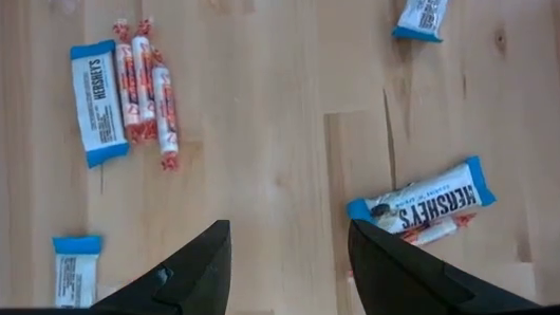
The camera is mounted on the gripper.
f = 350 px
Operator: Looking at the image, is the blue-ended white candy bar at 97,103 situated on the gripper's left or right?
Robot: left
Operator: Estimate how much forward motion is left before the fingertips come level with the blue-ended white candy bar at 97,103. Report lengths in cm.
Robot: 15.6 cm
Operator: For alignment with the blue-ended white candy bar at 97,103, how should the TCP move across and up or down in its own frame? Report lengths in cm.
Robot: left 13.3 cm; up 2.0 cm
